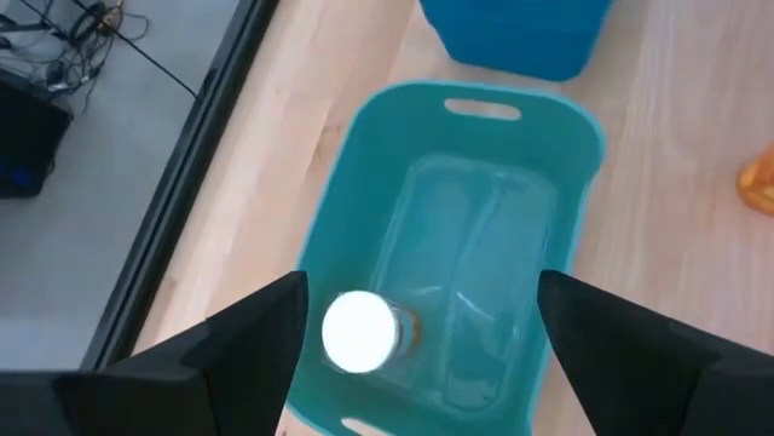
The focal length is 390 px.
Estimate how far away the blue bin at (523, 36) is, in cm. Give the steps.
Real span: about 10.8 cm
Edges: (442, 40), (595, 40)
Span in the image = 595 - 442 = 153 px
Depth = focal length * real span / span in the image = 390 * 10.8 / 153 = 27.5 cm
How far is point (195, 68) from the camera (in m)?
1.769
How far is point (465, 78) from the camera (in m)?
0.319
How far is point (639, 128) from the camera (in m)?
0.264
